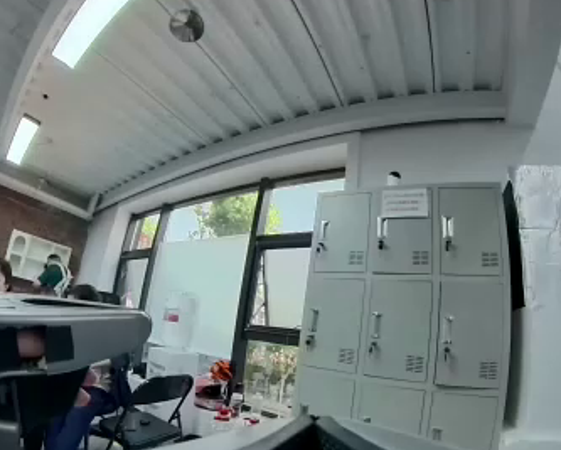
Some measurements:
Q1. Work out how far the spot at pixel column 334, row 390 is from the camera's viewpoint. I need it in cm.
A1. Depth: 89 cm.

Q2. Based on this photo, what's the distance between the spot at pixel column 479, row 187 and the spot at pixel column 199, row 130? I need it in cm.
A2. roughly 237 cm

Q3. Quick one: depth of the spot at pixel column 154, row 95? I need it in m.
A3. I'd estimate 2.18 m.

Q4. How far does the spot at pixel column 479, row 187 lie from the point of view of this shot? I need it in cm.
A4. Depth: 95 cm.

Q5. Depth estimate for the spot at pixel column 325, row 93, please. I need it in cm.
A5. It's 194 cm away.

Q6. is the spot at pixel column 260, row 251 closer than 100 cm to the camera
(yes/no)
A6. no

